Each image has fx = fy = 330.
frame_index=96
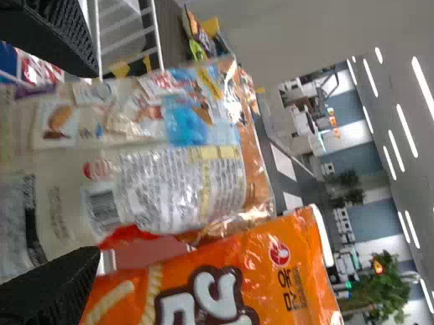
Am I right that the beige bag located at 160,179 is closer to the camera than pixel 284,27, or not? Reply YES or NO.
YES
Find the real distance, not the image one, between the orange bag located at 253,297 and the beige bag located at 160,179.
about 9.4 centimeters
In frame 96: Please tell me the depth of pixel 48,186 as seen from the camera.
about 21.1 centimeters
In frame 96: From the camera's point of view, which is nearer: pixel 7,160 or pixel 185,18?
pixel 7,160
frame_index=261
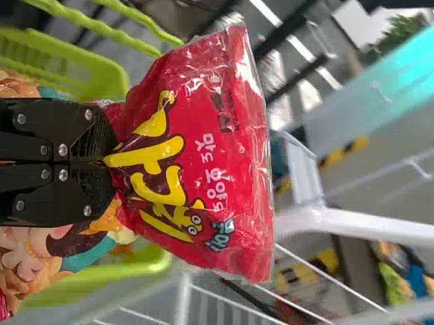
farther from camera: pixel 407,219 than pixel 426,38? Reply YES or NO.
NO
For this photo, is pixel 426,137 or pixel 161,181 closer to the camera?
pixel 161,181
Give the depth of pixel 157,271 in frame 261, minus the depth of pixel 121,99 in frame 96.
11.7 centimeters
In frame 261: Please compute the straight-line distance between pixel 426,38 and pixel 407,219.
about 105.8 centimeters
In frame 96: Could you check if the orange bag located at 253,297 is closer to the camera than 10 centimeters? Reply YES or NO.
NO
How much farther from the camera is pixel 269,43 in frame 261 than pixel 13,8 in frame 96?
164.0 centimeters
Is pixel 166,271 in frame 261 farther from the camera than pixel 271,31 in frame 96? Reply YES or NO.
NO
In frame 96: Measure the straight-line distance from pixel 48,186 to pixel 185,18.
about 116.3 centimeters
